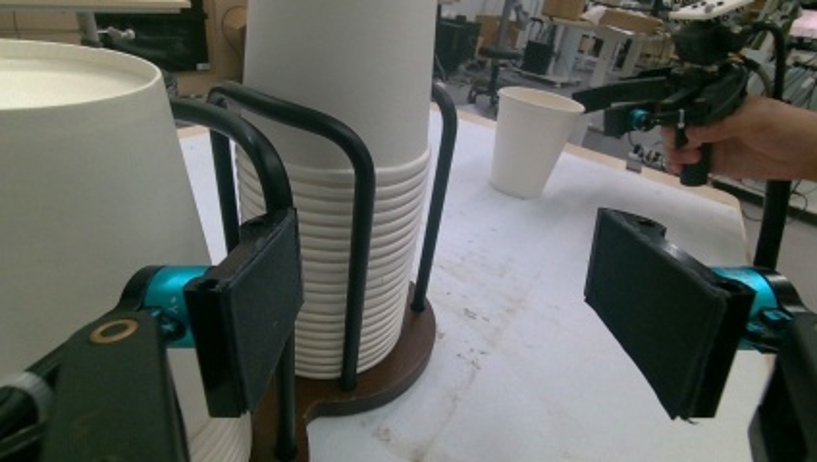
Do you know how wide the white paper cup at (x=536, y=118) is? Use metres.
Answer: Approximately 0.061 m.
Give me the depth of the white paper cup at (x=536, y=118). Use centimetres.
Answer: That's 36.5 cm.
